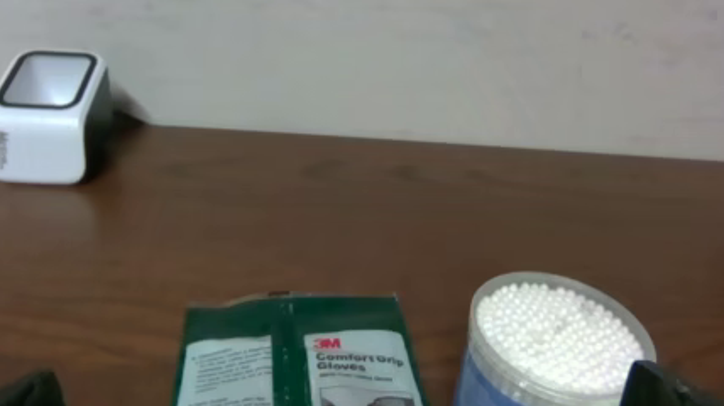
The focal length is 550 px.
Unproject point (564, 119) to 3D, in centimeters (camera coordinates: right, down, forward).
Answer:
(22.8, -9.5, 63.6)

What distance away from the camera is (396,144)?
2.036 ft

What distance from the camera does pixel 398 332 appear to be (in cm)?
33.9

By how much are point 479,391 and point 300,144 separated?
0.40 meters

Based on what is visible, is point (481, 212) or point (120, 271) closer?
point (120, 271)

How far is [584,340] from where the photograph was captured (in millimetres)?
245

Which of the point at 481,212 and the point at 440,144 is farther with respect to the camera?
the point at 440,144

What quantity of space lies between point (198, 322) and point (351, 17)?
36.0cm

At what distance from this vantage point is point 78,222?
42.2cm

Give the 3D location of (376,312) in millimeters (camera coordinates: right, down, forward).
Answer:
(9, 71, 356)

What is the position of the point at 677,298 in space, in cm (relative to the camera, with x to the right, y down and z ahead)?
(23.7, 7.2, 42.2)

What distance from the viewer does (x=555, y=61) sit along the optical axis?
0.60 metres

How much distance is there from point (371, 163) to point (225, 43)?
197 mm

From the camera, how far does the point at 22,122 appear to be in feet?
1.44

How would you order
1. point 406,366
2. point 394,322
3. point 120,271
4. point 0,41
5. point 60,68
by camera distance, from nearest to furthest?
point 406,366
point 394,322
point 120,271
point 60,68
point 0,41

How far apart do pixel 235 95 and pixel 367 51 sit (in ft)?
0.50

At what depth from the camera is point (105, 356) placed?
12.19 inches

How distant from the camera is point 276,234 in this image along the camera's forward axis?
1.439ft

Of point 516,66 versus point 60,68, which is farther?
point 516,66

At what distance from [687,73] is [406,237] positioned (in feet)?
1.29

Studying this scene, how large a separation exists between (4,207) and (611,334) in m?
0.44

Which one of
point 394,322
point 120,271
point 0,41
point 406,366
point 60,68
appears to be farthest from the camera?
point 0,41

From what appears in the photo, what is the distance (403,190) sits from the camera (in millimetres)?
528
